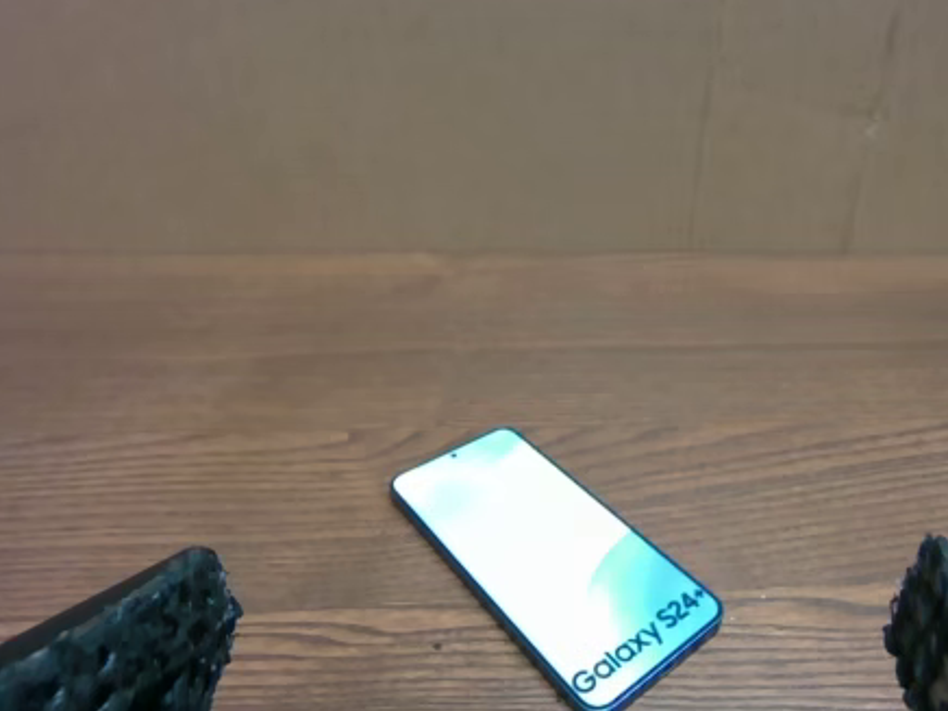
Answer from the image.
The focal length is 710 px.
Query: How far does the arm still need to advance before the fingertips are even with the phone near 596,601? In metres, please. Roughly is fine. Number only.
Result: 0.14
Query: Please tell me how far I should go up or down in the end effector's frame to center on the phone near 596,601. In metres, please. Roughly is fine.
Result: 0.16 down
